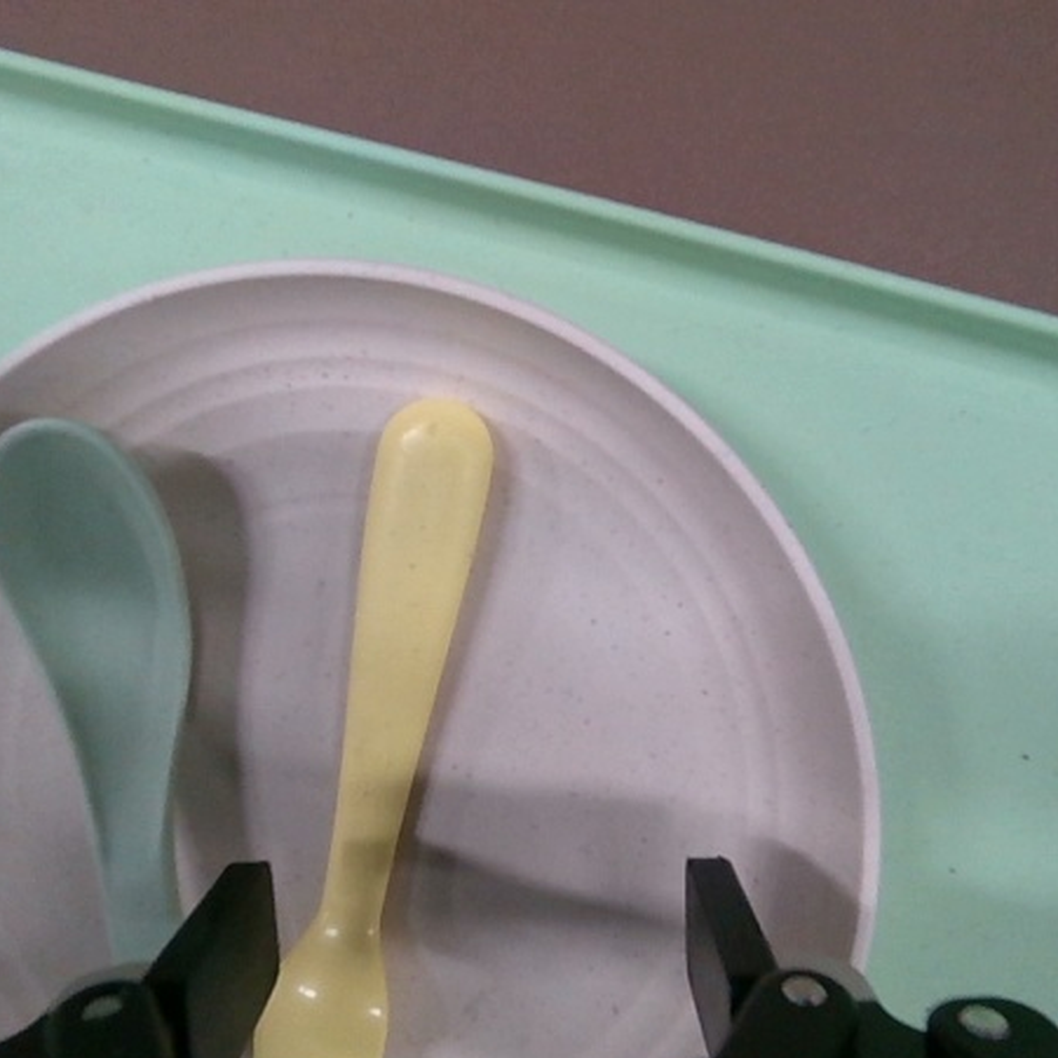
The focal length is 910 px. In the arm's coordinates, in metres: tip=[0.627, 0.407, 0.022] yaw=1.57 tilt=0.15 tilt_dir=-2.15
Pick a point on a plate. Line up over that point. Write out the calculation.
Plate: at (679, 683)
Going straight down, the gripper lands at: (493, 870)
Offset right in the image ≈ 0.036 m
Offset up in the image ≈ 0.037 m
Image right, in the arm's axes = (cos(yaw), sin(yaw)) = (cos(1.57), sin(1.57)) = (0.001, 1.000)
Image up, in the arm's axes = (-sin(yaw), cos(yaw)) = (-1.000, 0.001)
Move = offset right × image right + offset up × image up = 0.036 × (0.001, 1.000) + 0.037 × (-1.000, 0.001) = (-0.037, 0.036) m
Goal = tip + move = (0.627, 0.407) + (-0.037, 0.036) = (0.590, 0.443) m
Distance to move = √((-0.037)² + 0.036²) = 0.052 m
Lined up before the move (within 0.02 m)? 0.052 ≥ 0.02, so no
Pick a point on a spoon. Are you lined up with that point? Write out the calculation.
Spoon: at (78, 611)
Going straight down, the gripper lands at: (493, 870)
Offset right in the image ≈ -0.077 m
Offset up in the image ≈ 0.052 m
Image right, in the arm's axes = (cos(yaw), sin(yaw)) = (cos(1.57), sin(1.57)) = (0.001, 1.000)
Image up, in the arm's axes = (-sin(yaw), cos(yaw)) = (-1.000, 0.001)
Move = offset right × image right + offset up × image up = -0.077 × (0.001, 1.000) + 0.052 × (-1.000, 0.001) = (-0.052, -0.077) m
Goal = tip + move = (0.627, 0.407) + (-0.052, -0.077) = (0.575, 0.330) m
Distance to move = √((-0.052)² + (-0.077)²) = 0.093 m
Lined up (within 0.02 m)? 0.093 ≥ 0.02, so no
